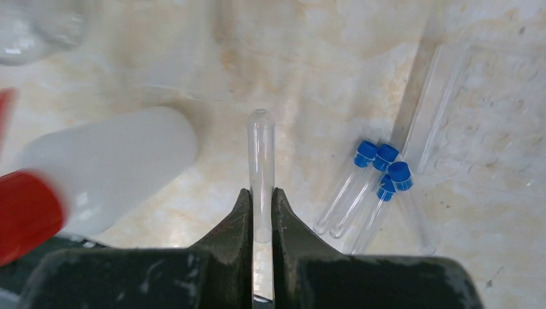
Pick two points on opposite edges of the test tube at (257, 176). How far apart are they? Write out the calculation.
True size ~ 2.0 cm
Opposite edges: (249, 176), (273, 176)
Size in the image = 273 - 249 = 24 px
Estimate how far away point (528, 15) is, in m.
0.158
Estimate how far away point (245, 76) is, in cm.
20.3
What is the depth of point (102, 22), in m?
0.213
